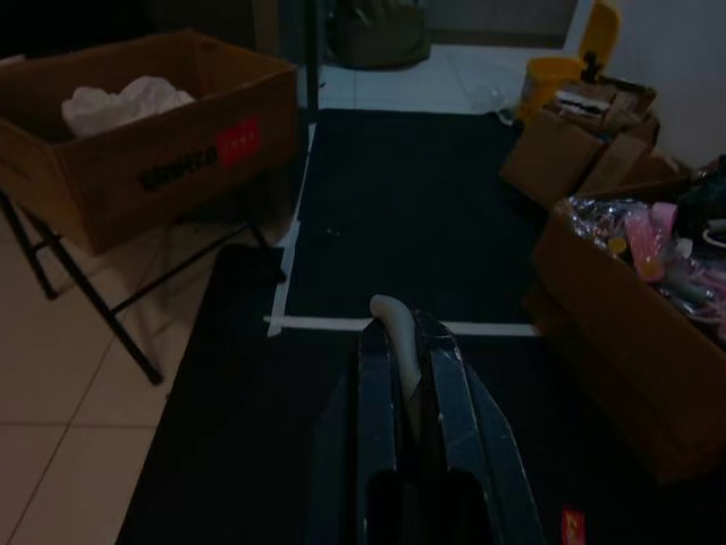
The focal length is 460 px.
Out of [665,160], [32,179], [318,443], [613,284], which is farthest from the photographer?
[665,160]

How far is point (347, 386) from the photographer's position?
79 millimetres

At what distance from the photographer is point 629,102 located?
52.75 inches

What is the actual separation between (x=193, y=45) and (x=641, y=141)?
44.56 inches

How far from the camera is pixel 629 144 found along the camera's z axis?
4.078ft

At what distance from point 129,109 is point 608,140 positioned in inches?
47.93

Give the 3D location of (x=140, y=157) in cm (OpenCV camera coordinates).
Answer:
(-34.2, -17.0, 70.0)

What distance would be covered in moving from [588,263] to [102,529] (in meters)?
1.022

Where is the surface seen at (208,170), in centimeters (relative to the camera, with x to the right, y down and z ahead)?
(-28.1, -17.5, 82.0)

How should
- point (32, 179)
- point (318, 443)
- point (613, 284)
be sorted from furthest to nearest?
point (613, 284), point (32, 179), point (318, 443)

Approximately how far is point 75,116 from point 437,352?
35.24 inches

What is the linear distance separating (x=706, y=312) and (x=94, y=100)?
108.7cm

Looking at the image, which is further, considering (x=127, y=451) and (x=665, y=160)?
(x=665, y=160)

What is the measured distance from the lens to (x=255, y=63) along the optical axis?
93.5 cm

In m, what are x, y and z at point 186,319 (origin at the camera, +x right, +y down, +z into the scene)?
(-0.450, 0.123, 1.159)

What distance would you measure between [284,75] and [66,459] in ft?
2.758

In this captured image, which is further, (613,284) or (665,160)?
(665,160)

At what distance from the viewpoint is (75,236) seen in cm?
70.6

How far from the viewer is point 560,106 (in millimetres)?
1405

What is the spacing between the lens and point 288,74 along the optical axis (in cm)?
86.8

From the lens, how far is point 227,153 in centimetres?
83.8

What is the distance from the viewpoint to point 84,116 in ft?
2.549
